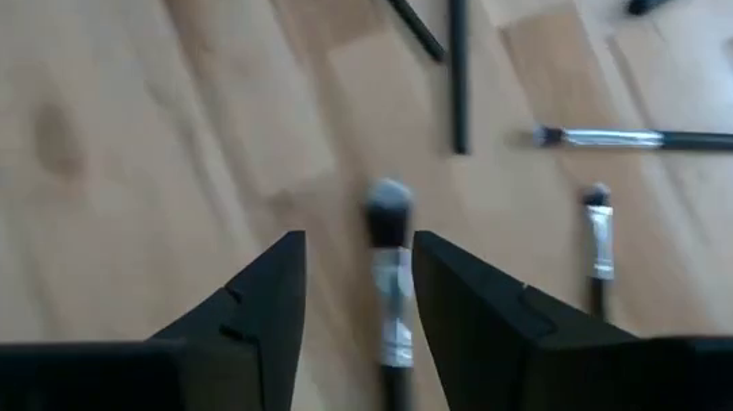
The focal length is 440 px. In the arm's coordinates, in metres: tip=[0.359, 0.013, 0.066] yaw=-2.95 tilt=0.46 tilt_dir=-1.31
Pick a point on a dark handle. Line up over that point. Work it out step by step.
Dark handle: at (459, 76)
Spot straight below the gripper: (355, 233)
Error right in the image ≈ 0.045 m
Error up in the image ≈ 0.067 m
Image right, in the arm's axes = (cos(yaw), sin(yaw)) = (cos(-2.95), sin(-2.95)) = (-0.982, -0.190)
Image up, in the arm's axes = (-sin(yaw), cos(yaw)) = (0.190, -0.982)
Move = error right × image right + error up × image up = 0.045 × (-0.982, -0.190) + 0.067 × (0.190, -0.982) = (-0.031, -0.074) m
Goal = tip + move = (0.359, 0.013) + (-0.031, -0.074) = (0.328, -0.061) m
Distance to move = √((-0.031)² + (-0.074)²) = 0.080 m
Lined up before the move (within 0.02 m)? 0.080 ≥ 0.02, so no
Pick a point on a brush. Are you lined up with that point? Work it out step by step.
Brush: at (390, 196)
Spot straight below the gripper: (355, 233)
Error right in the image ≈ 0.014 m
Error up in the image ≈ 0.015 m
Image right, in the arm's axes = (cos(yaw), sin(yaw)) = (cos(-2.95), sin(-2.95)) = (-0.982, -0.190)
Image up, in the arm's axes = (-sin(yaw), cos(yaw)) = (0.190, -0.982)
Move = error right × image right + error up × image up = 0.014 × (-0.982, -0.190) + 0.015 × (0.190, -0.982) = (-0.011, -0.017) m
Goal = tip + move = (0.359, 0.013) + (-0.011, -0.017) = (0.348, -0.004) m
Distance to move = √((-0.011)² + (-0.017)²) = 0.02025 m
Lined up (within 0.02 m)? 0.02025 ≥ 0.02, so no
